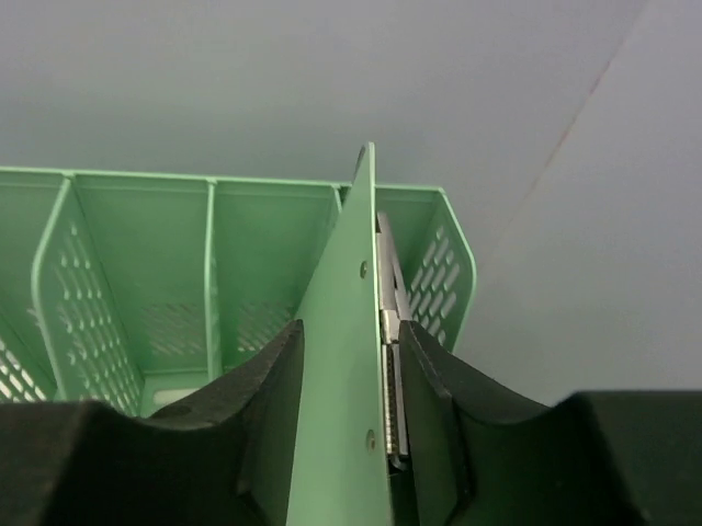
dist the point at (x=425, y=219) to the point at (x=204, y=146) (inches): 6.6
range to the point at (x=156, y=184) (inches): 10.5
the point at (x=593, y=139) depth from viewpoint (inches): 13.1
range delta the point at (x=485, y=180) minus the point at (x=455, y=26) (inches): 4.2
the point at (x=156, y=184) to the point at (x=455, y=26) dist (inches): 8.5
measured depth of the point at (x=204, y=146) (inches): 11.8
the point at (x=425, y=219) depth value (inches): 12.9
